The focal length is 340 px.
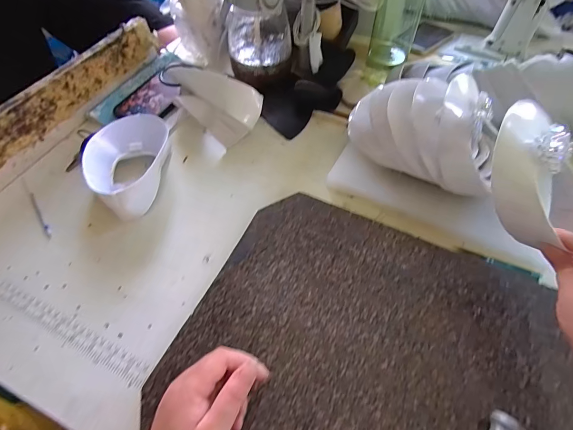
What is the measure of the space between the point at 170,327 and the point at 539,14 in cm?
78.4

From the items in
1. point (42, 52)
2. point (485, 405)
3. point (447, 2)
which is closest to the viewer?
point (485, 405)

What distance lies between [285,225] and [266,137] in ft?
0.585

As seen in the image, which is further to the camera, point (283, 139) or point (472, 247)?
point (283, 139)

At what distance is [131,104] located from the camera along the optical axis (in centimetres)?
57.8

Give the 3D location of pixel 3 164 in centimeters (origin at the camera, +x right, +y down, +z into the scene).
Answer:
(-39.6, -7.2, 49.4)

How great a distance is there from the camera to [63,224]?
0.474 meters

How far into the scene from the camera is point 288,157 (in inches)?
21.08

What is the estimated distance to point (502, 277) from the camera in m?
0.398

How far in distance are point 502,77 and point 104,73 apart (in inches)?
24.83

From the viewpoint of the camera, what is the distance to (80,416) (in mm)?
357

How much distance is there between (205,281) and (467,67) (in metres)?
0.498

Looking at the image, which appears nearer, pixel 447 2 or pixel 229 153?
pixel 229 153

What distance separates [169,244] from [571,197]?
475 millimetres

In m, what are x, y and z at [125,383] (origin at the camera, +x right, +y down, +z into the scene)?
(-0.164, 0.173, 0.368)

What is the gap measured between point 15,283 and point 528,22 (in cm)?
90.0

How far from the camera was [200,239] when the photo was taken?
0.450 m

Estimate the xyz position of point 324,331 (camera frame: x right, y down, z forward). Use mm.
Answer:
(42, 126, 374)

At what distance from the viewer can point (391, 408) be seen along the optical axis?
333 millimetres

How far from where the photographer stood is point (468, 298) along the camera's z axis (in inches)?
15.23

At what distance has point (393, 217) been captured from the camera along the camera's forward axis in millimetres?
466

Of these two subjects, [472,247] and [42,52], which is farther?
[42,52]

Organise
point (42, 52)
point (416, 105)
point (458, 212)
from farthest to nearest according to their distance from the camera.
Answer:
point (42, 52) > point (458, 212) > point (416, 105)
